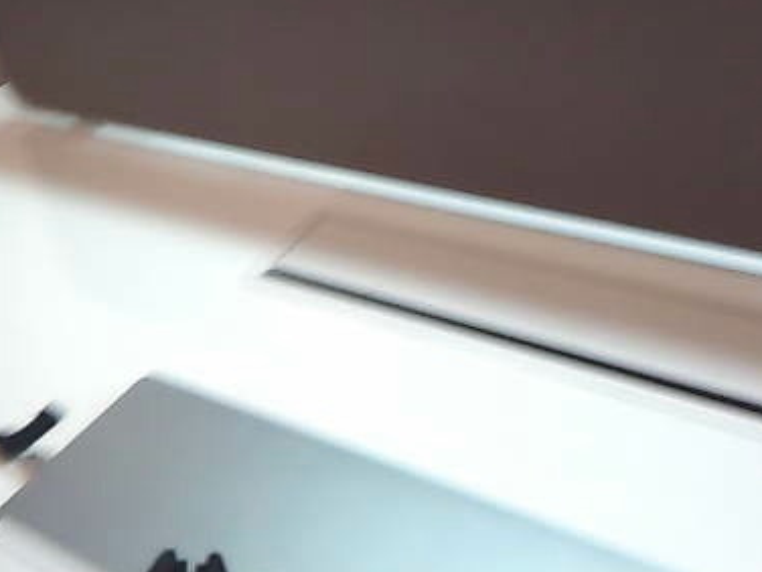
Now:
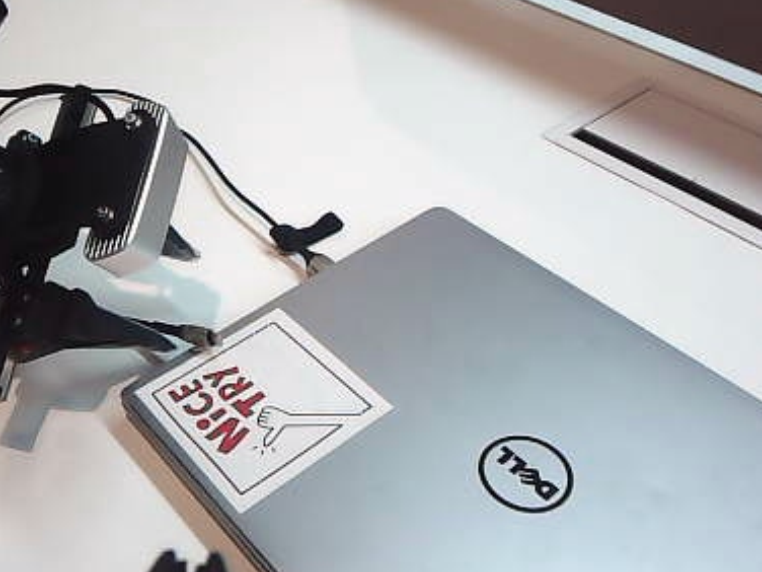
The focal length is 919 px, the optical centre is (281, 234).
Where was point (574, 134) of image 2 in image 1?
[267, 273]
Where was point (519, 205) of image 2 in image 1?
[227, 352]
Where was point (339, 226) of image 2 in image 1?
[52, 422]
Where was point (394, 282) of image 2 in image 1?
[113, 461]
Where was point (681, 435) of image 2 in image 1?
[387, 534]
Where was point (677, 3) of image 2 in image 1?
[327, 139]
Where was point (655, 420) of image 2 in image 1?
[364, 528]
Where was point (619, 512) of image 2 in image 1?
out of view
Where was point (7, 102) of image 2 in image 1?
out of view
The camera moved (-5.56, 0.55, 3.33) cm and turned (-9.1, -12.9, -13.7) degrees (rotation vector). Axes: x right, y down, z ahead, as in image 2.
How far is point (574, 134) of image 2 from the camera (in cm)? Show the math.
Match in image 1: (267, 273)
Lens distortion: small
Without the rotation = (267, 273) rotated by (9.1, 12.9, 13.7) degrees = (484, 147)
Disparity in x = 484 - 574 = -90 px
Pixels from centre = 484 - 281 = 203 px
Depth = (focal length * move right - pixels from centre * move ahead) / disparity = (919 * (-5.56) - 203 * 3.33) / (-90) = (-5109.64 - 675.99) / (-90) = -5785.63 / (-90) = 64.3 cm
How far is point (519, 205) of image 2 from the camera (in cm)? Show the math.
Match in image 1: (227, 352)
Lens distortion: small
Without the rotation = (227, 352) rotated by (9.1, 12.9, 13.7) degrees = (424, 215)
Disparity in x = 424 - 519 = -95 px
Pixels from centre = 424 - 281 = 143 px
Depth = (focal length * move right - pixels from centre * move ahead) / disparity = (919 * (-5.56) - 143 * 3.33) / (-95) = (-5109.64 - 476.19) / (-95) = -5585.83 / (-95) = 58.8 cm
